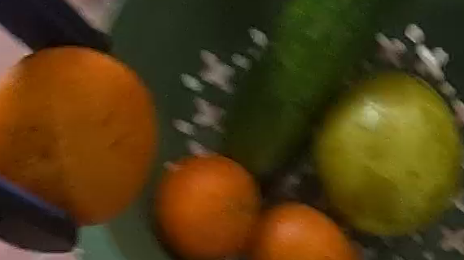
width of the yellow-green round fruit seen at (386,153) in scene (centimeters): 5.7
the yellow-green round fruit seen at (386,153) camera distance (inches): 8.8
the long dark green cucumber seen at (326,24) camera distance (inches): 8.8
